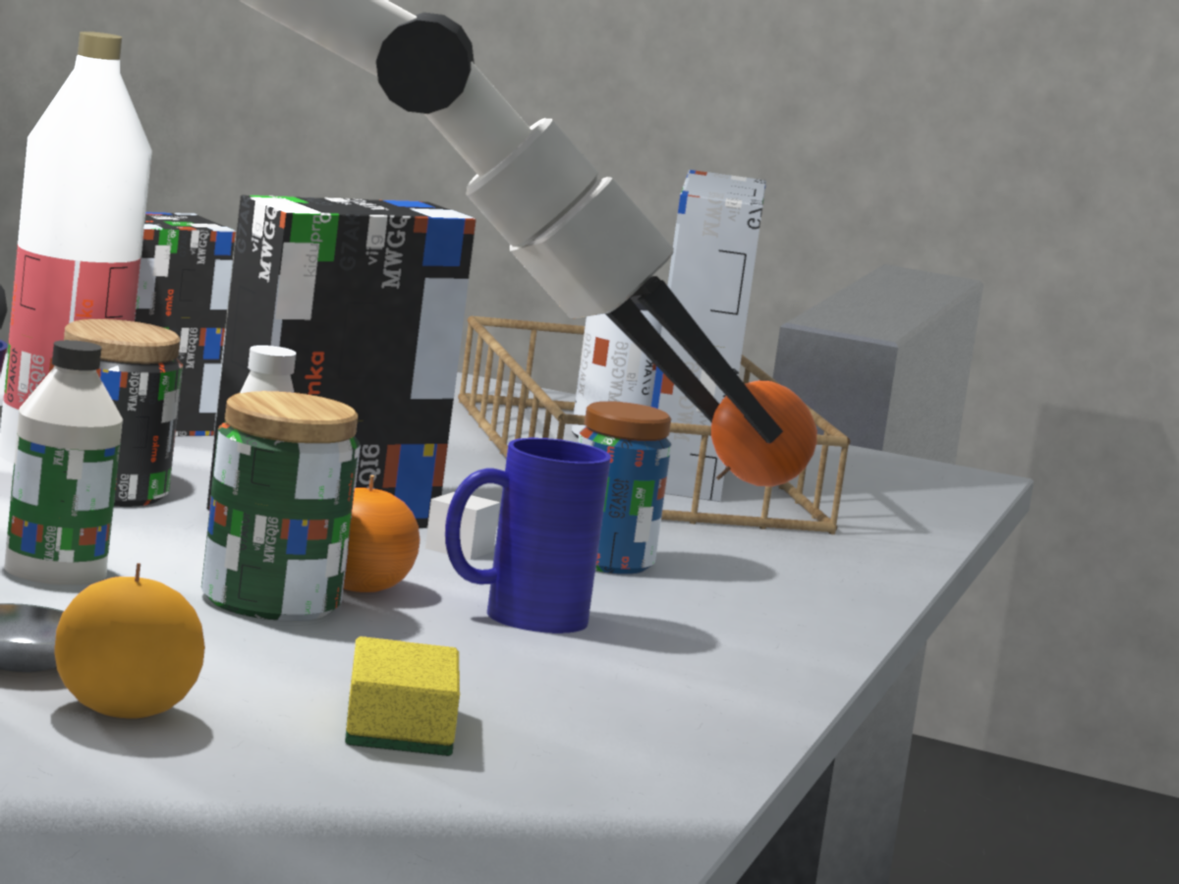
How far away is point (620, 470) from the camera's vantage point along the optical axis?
7.161ft

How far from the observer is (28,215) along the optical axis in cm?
225.8

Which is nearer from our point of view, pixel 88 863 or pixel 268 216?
pixel 88 863

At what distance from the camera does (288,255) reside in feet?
7.03

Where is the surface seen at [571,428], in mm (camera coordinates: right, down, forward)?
(-15, -11, 2664)

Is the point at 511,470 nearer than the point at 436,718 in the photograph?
No

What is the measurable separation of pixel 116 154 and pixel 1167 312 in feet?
7.04

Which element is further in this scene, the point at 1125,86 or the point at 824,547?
the point at 1125,86

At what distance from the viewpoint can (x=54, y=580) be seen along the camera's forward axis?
6.535 ft

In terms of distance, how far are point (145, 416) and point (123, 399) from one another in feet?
0.07

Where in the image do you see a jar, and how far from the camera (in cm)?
(630, 481), 218.5 cm

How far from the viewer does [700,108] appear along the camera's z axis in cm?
429.4

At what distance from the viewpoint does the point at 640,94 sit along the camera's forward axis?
4.32 metres

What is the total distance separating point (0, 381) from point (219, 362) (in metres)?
0.22

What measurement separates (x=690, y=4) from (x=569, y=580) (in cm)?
235.4

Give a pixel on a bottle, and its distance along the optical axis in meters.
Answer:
[65, 473], 1.978 meters

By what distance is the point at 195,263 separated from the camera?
241.4cm

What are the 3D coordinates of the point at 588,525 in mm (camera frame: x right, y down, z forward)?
(-1, 54, 2027)

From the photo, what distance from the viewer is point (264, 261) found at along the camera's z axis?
7.075 ft
